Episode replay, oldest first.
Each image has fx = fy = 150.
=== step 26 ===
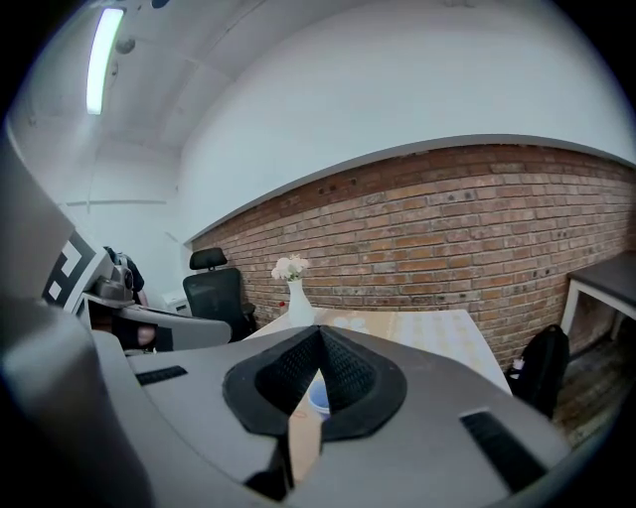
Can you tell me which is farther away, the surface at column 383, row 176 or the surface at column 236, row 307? surface at column 236, row 307
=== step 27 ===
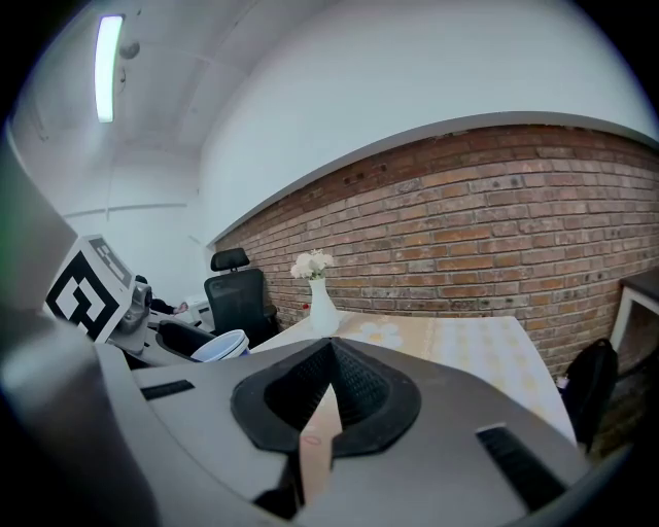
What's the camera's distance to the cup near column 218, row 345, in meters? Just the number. 0.161
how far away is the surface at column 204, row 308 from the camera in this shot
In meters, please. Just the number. 1.385
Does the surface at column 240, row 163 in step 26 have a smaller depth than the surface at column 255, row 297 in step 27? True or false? true
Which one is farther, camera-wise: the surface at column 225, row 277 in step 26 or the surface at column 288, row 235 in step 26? surface at column 225, row 277 in step 26
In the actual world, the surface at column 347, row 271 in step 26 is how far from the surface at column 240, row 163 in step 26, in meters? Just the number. 1.078
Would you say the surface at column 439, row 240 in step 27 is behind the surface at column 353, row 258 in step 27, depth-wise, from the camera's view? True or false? false
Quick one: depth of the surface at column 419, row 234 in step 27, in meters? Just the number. 0.605
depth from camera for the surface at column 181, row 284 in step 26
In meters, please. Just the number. 1.801
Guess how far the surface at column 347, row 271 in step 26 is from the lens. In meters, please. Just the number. 0.819
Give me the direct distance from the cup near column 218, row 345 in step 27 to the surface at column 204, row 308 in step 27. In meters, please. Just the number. 1.782
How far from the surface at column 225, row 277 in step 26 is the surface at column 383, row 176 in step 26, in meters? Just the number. 1.402
